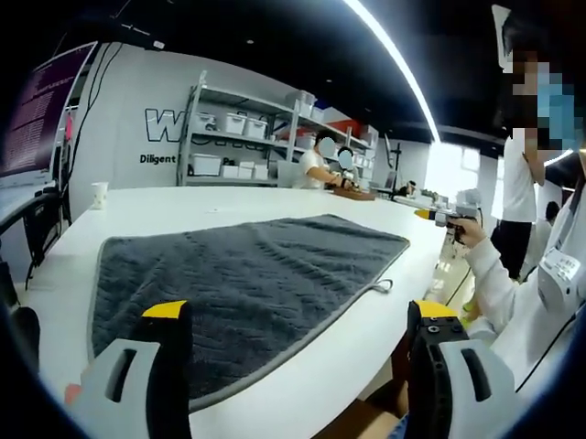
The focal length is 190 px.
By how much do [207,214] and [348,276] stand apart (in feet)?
1.420

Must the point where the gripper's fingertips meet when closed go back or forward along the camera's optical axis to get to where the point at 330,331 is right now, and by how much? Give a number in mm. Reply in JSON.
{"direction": "forward", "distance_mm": 58}

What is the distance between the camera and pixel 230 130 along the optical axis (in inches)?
81.35

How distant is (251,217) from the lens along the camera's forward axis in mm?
571

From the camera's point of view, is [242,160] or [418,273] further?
[242,160]

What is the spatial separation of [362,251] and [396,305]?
18.5 cm

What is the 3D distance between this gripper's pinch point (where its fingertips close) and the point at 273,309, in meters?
0.098

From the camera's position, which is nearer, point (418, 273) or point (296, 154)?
point (418, 273)

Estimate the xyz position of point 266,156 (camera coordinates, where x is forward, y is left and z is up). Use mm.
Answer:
(3307, 525, 1104)

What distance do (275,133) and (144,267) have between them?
345.3 cm

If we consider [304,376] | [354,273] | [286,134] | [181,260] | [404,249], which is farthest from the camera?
[286,134]

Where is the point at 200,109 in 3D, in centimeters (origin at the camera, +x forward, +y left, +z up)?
(221.8, 137.3, 157.7)

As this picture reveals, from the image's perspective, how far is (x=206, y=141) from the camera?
2.473 metres

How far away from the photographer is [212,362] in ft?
0.382

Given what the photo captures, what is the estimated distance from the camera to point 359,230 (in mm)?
555

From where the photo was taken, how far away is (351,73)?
8.437 feet

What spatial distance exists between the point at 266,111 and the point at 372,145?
330.4 cm

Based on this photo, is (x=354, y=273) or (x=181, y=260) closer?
(x=181, y=260)

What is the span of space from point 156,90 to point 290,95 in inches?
87.27

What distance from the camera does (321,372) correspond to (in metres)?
0.128

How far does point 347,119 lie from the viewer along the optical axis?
4.699 m

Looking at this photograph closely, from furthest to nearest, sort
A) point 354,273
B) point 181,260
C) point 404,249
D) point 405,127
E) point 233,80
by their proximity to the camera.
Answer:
point 405,127 → point 233,80 → point 404,249 → point 354,273 → point 181,260

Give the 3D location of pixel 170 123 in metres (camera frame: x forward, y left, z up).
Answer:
(2.010, 1.726, 1.317)

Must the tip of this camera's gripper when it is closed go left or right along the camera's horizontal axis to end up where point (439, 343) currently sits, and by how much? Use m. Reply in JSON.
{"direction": "right", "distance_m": 0.069}

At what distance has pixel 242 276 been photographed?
25.7 centimetres

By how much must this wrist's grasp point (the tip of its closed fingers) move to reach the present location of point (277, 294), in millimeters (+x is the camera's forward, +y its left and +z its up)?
(109, 21, -45)

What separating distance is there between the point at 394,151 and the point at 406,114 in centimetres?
284.8
